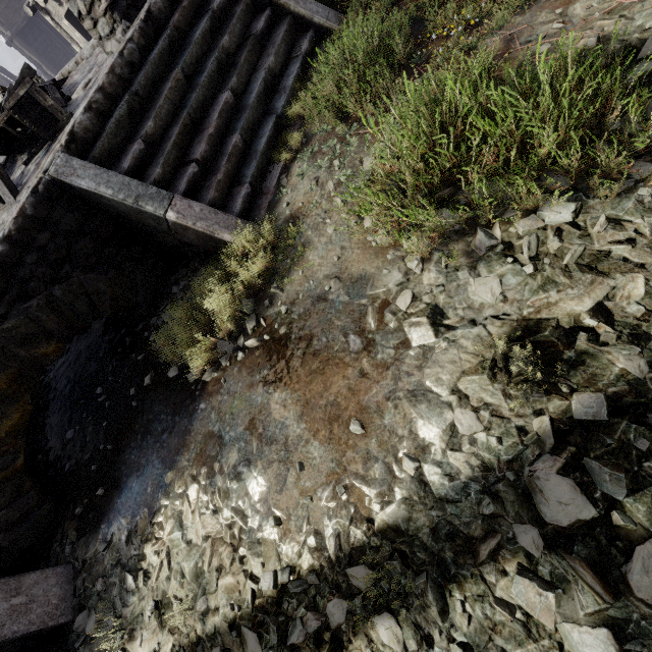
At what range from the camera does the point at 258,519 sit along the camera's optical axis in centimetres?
244

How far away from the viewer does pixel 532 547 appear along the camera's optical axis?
1601mm

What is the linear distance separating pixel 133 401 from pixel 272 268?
2.25 meters

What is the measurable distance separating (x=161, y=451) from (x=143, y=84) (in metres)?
4.24

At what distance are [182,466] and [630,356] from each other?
3.40 metres

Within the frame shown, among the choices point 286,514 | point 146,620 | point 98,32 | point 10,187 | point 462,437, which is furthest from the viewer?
point 98,32

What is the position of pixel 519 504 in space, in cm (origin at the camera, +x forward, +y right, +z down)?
(171, 101, 94)

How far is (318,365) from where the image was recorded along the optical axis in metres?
2.69

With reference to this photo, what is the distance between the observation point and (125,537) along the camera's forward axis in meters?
3.05

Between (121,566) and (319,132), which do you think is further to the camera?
(319,132)

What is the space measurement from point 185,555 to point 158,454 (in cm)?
100

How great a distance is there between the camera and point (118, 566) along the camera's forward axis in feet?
9.70

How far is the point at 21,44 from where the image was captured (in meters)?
19.4

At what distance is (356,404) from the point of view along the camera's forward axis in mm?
2387

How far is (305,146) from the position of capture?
405 centimetres

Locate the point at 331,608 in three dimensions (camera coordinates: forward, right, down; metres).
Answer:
(1.95, 0.03, 1.69)

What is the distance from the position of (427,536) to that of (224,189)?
393cm

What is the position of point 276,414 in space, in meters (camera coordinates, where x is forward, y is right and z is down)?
(2.72, -0.41, 0.73)

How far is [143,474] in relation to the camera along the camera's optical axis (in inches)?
128

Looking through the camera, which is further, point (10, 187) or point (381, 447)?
point (10, 187)

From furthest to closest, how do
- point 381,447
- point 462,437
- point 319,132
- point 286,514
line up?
point 319,132
point 286,514
point 381,447
point 462,437

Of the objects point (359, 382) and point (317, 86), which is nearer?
point (359, 382)

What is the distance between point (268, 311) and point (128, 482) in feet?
7.41
